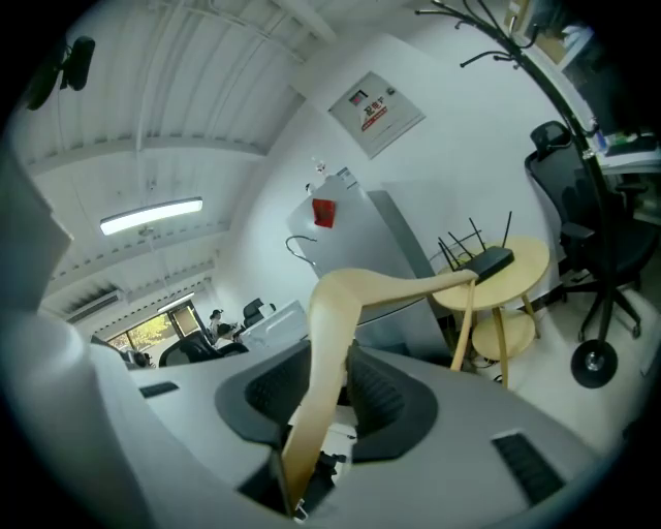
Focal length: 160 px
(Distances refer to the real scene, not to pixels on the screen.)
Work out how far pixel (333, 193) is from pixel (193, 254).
390.5 centimetres.

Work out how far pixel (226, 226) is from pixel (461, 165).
357.9 centimetres.

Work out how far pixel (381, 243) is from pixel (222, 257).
385.8 centimetres.

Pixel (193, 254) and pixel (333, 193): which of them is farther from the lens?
Pixel (193, 254).

